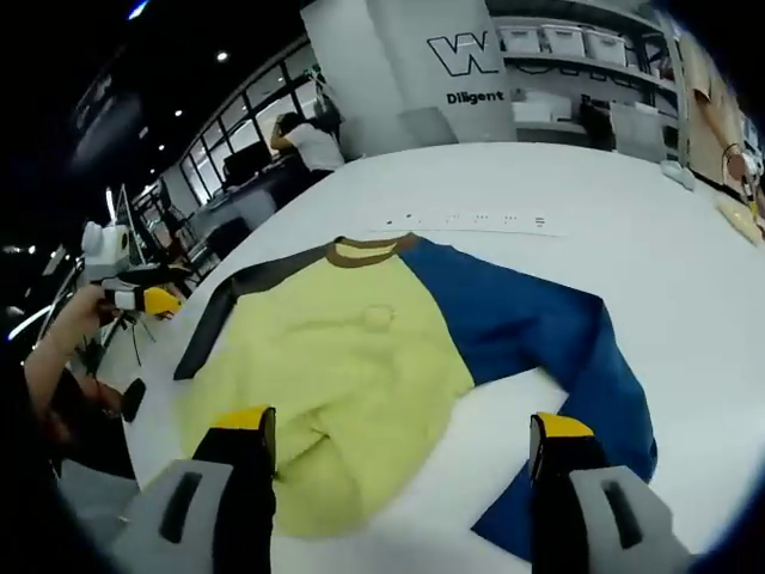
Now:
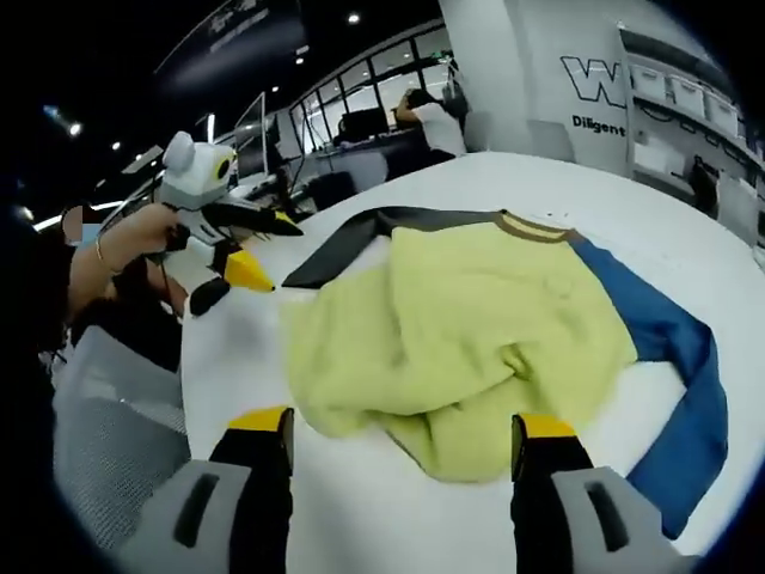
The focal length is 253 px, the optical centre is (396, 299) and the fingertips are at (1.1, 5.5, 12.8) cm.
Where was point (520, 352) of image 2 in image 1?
[320, 416]
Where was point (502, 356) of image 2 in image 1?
[307, 424]
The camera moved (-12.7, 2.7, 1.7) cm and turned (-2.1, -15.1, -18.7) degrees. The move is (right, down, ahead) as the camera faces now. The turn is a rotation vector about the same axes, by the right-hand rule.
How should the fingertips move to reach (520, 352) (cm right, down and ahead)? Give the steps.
Match in image 1: (320, 416)
Lens distortion: too large to triangulate
Depth by eye ≈ 17.5 cm
Right of the camera ≈ 9.5 cm
Down from the camera ≈ 4.0 cm
Offset = (right, down, depth) - fingertips = (9.5, 4.0, 17.5) - (1.1, 5.5, 12.8) = (8.4, -1.5, 4.7) cm
Between the fingers? no
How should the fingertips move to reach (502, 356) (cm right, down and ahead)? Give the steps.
Match in image 1: (307, 424)
Lens distortion: too large to triangulate
Depth by eye ≈ 17.6 cm
Right of the camera ≈ 8.0 cm
Down from the camera ≈ 4.3 cm
Offset = (right, down, depth) - fingertips = (8.0, 4.3, 17.6) - (1.1, 5.5, 12.8) = (6.9, -1.2, 4.8) cm
Between the fingers? no
